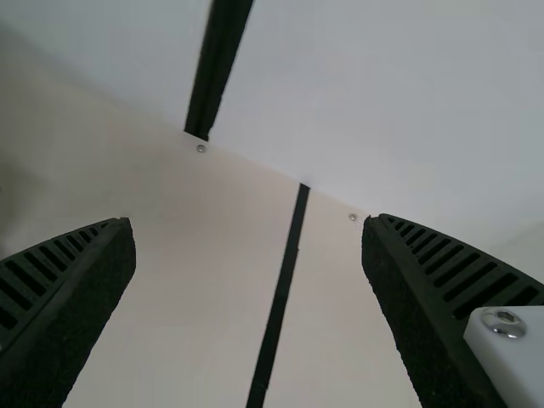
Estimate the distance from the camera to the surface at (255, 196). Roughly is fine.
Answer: Somewhere near 19 in.
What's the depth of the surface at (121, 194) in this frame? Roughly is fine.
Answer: Approximately 16 in.
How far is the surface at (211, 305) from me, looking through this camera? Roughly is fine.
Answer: Depth: 15 in.
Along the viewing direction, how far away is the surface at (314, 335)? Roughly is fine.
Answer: Roughly 16 in from the viewpoint.
